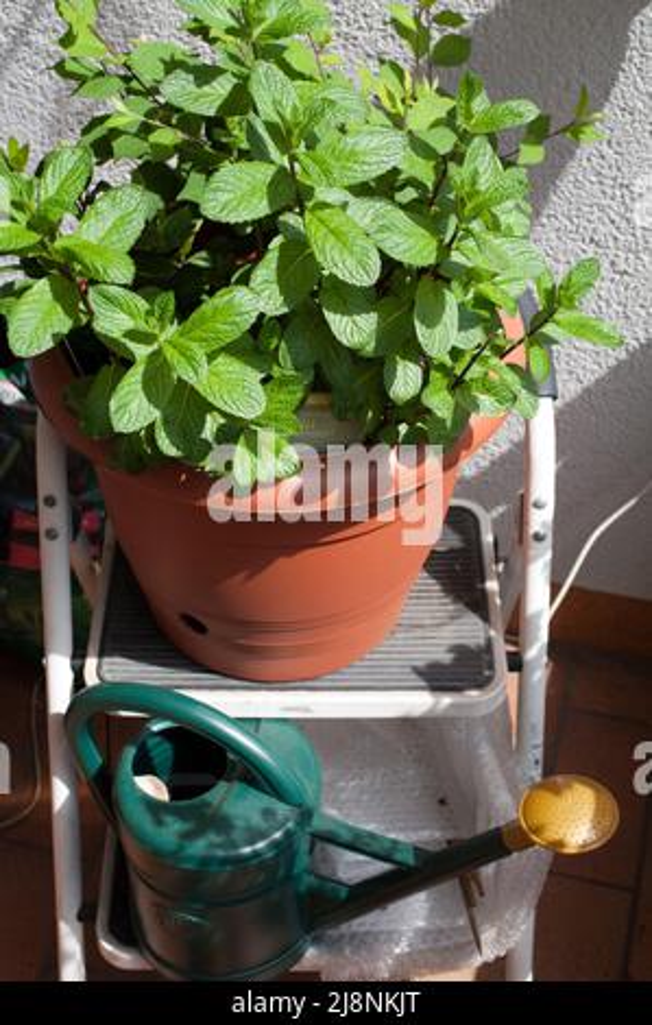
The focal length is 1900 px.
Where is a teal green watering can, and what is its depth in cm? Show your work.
Location: (262, 834)
Edges: (110, 821), (602, 842)
Span in pixels = √((602 − 110)² + (842 − 821)²) = 492 px
Physical span ≈ 42.5 cm
Depth = focal length × physical span ÷ span in pixels = 1900 × 42.5 ÷ 492 = 164.1 cm
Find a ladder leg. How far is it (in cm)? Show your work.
Location: (533, 629)
Edges: (520, 978), (546, 398)
Span in pixels = √((546 − 520)² + (978 − 398)²) = 581 px
Physical span ≈ 50.4 cm
Depth = focal length × physical span ÷ span in pixels = 1900 × 50.4 ÷ 581 = 164.8 cm
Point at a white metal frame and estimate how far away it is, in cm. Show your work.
Location: (64, 661)
Edges: (51, 722), (548, 592)
Span in pixels = √((548 − 51)² + (722 − 592)²) = 514 px
Physical span ≈ 44.6 cm
Depth = focal length × physical span ÷ span in pixels = 1900 × 44.6 ÷ 514 = 164.9 cm
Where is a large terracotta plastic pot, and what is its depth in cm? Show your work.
Location: (258, 561)
Edges: (44, 413), (402, 596)
Span in pixels = √((402 − 44)² + (596 − 413)²) = 402 px
Physical span ≈ 32.6 cm
Depth = focal length × physical span ÷ span in pixels = 1900 × 32.6 ÷ 402 = 154.1 cm
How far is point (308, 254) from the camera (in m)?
1.374
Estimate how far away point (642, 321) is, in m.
1.908
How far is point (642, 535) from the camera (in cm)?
211.2
